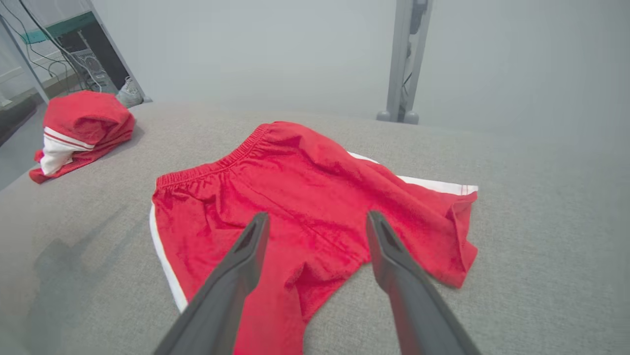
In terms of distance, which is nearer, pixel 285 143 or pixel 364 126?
pixel 285 143

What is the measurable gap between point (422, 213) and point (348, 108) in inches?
21.76

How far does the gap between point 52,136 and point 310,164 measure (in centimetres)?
42.6

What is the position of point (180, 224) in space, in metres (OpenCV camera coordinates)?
(-0.150, 0.031, 0.270)

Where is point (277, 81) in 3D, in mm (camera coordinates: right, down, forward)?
(-112, -344, 726)

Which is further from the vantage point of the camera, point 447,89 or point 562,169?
point 447,89

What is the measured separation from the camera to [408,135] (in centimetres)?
38.0

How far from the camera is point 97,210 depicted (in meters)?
0.331

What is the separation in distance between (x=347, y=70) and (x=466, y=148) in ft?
1.352

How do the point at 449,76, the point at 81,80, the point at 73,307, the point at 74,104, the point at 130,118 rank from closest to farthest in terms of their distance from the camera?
1. the point at 73,307
2. the point at 74,104
3. the point at 130,118
4. the point at 449,76
5. the point at 81,80

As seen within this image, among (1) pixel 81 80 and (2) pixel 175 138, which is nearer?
(2) pixel 175 138

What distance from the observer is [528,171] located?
0.301 m

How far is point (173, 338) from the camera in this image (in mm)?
55

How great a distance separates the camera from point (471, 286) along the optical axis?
0.699ft

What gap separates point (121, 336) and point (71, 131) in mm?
349

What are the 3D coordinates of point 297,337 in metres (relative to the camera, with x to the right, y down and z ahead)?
(-0.015, 0.114, 0.196)

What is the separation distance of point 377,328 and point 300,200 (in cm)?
15.0

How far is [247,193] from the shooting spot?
295 millimetres

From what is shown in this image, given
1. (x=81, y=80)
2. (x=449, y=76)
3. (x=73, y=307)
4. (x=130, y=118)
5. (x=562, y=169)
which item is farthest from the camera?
(x=81, y=80)

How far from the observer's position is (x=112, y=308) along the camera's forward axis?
0.803 feet

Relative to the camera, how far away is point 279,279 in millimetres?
214

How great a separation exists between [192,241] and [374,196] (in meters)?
0.203

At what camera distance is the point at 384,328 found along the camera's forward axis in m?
0.200
